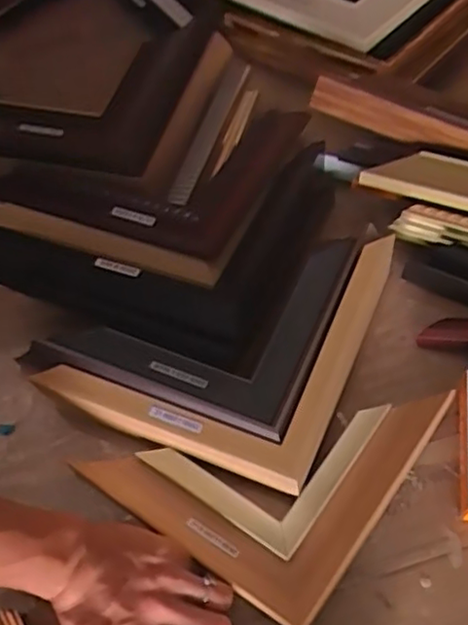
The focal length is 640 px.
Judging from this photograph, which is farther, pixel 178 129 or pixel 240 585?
pixel 178 129

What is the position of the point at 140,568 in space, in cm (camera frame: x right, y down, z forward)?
(-5.9, 16.1, 39.6)

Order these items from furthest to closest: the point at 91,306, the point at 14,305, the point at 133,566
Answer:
the point at 14,305 > the point at 91,306 > the point at 133,566

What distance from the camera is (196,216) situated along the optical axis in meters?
0.48

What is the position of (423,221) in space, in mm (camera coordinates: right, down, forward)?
(151, -72, 503)

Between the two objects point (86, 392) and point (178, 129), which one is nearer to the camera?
point (86, 392)

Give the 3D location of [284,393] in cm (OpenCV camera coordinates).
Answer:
(3.4, 5.5, 42.8)

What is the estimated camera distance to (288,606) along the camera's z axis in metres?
0.39

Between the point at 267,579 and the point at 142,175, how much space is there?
30.9 cm

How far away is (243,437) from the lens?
415 mm

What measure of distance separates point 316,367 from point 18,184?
0.887 ft

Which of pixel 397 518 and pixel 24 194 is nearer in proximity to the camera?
pixel 397 518

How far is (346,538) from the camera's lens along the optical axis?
16.08 inches

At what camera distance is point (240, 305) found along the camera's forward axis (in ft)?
1.51

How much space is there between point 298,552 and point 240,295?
0.18 m

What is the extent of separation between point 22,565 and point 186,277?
0.21 meters

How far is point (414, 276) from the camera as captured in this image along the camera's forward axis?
51.0cm

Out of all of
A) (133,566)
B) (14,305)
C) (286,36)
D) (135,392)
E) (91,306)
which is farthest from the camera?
(286,36)

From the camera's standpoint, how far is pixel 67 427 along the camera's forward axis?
0.50m

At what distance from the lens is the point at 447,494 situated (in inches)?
17.25

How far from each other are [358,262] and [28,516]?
0.28 m

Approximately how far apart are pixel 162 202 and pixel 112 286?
7.3 cm

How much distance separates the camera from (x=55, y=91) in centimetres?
74.1
